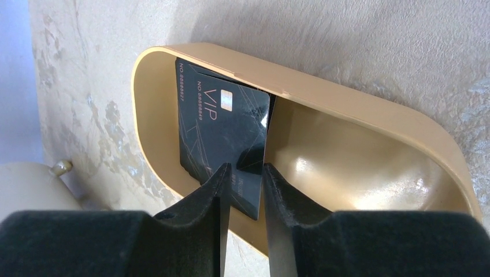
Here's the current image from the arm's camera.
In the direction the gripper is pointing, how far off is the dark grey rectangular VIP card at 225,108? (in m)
0.021
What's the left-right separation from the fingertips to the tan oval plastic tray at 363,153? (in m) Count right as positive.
0.062
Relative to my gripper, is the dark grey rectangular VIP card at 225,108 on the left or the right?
left
